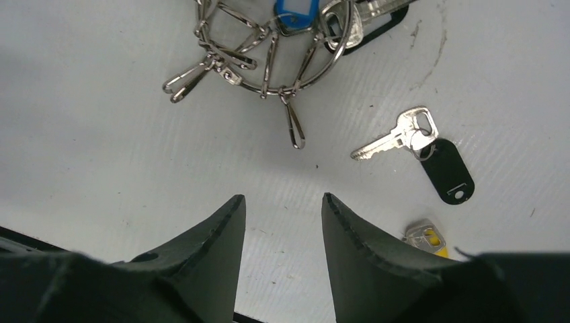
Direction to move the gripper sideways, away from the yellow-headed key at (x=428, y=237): left.
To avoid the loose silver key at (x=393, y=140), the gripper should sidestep left.
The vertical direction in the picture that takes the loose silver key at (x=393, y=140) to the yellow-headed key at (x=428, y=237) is down.
